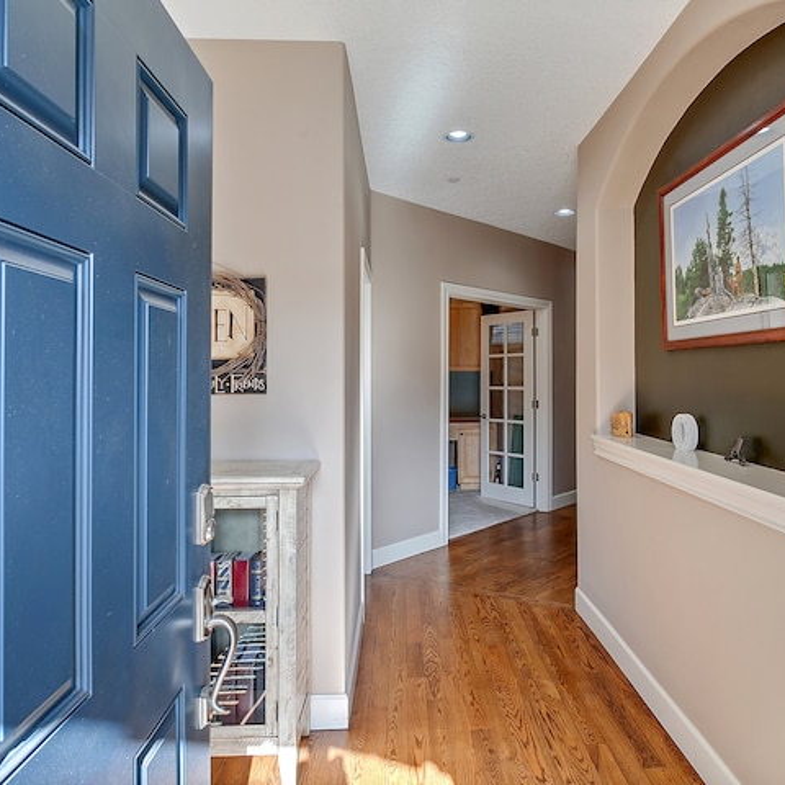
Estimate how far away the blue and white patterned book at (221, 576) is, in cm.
186.9
